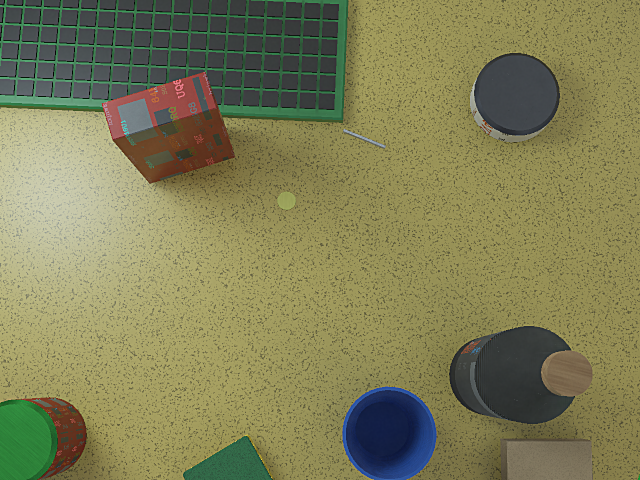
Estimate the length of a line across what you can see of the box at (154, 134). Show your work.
True span ~ 9.0 cm
Edge pixels: (118, 145), (220, 114)
Apparent span = sqrt((220 - 118)**2 + (145 - 114)**2) = 107 px
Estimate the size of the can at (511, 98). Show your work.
True span ~ 8.8 cm
Edge pixels: (482, 129), (545, 65)
Apparent span = sqrt((545 - 482)**2 + (129 - 65)**2) = 90 px
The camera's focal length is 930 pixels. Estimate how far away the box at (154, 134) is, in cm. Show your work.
Depth = focal length * true span / apparent span = 930 * 9.0 / 107 = 78.2 cm
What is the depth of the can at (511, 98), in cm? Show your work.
Depth = focal length * true span / apparent span = 930 * 8.8 / 90 = 90.9 cm
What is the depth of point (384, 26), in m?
0.96
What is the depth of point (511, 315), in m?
0.92
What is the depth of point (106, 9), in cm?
95.1
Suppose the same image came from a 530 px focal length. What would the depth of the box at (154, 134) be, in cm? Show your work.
Depth = focal length * true span / apparent span = 530 * 9.0 / 107 = 44.6 cm
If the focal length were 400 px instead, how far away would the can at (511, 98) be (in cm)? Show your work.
Depth = focal length * true span / apparent span = 400 * 8.8 / 90 = 39.1 cm
